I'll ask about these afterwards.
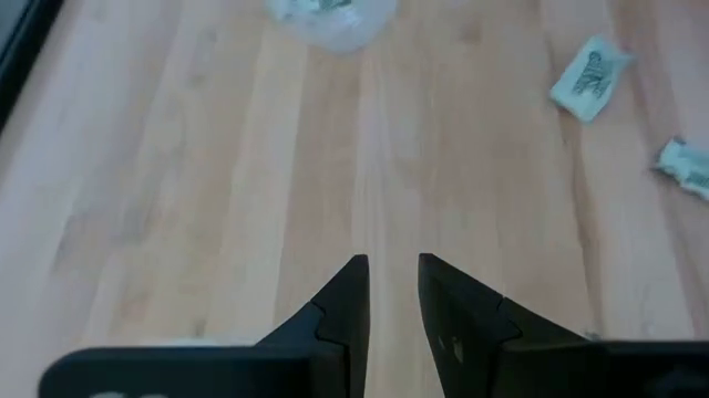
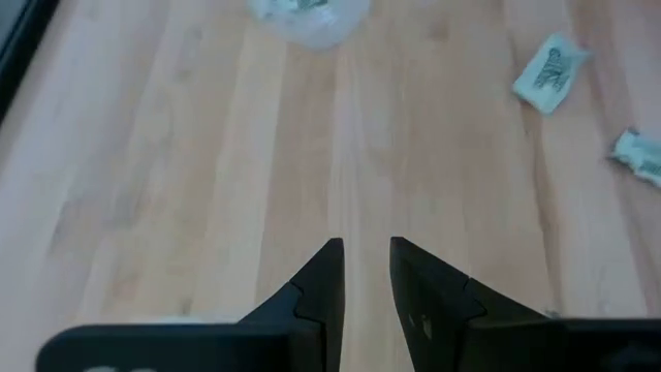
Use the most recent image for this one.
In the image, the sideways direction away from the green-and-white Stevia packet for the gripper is left.
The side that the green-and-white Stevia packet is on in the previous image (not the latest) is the right.
